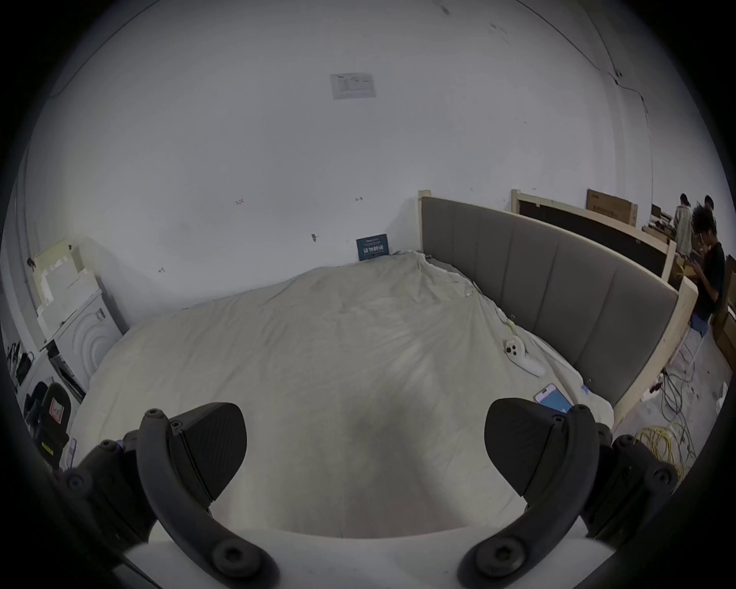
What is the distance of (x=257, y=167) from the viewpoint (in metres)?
0.86

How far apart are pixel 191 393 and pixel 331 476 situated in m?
0.49

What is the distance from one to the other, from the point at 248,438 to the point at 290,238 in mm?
946

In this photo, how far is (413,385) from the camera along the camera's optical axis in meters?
0.47

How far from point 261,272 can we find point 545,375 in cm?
128.9

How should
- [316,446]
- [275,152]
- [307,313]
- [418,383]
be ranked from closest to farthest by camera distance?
[316,446], [418,383], [307,313], [275,152]

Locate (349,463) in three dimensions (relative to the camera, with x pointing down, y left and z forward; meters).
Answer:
(0.322, 0.037, 0.335)

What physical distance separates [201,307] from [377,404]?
1.09 metres

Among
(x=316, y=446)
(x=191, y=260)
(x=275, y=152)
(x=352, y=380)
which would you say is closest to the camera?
(x=316, y=446)

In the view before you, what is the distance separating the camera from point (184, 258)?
935mm

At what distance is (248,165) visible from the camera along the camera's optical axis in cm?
84.1

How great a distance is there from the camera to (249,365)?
57.4cm

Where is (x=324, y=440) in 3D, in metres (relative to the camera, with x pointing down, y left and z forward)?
(0.298, 0.091, 0.380)

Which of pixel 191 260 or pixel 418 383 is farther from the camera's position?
pixel 191 260

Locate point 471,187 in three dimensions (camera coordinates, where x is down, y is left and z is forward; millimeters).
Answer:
(-690, -661, 1184)

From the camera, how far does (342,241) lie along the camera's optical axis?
115.7 centimetres

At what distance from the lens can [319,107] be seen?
79.1 centimetres

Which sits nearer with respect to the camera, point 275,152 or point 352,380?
point 352,380

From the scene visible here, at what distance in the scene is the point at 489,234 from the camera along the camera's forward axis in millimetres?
624

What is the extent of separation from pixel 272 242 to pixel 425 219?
806 mm

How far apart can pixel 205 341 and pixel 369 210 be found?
3.292 feet

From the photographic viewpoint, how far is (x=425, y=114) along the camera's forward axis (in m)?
0.91
